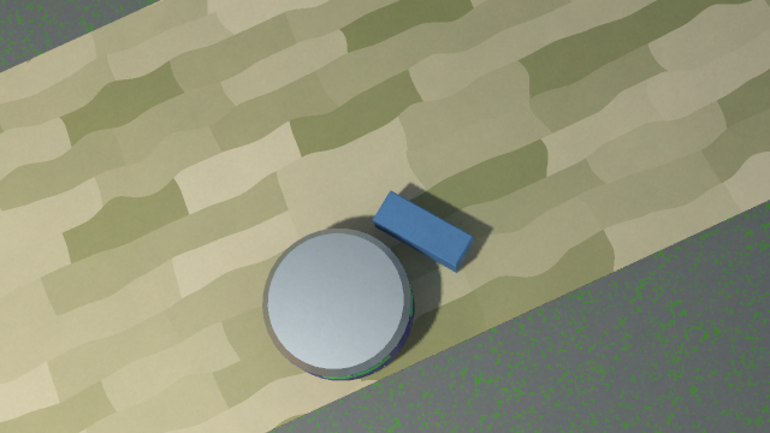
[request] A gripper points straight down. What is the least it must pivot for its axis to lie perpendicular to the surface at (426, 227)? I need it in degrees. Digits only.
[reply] 0
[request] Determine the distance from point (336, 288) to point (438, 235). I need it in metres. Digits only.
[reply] 0.067
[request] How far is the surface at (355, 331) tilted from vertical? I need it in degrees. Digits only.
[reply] 90
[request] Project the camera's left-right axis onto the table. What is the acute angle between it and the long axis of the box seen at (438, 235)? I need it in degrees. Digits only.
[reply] 31
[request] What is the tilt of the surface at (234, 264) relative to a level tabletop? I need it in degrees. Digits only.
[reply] 0
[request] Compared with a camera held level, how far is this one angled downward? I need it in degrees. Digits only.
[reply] 75
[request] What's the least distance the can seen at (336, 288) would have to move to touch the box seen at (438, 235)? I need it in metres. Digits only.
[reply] 0.010
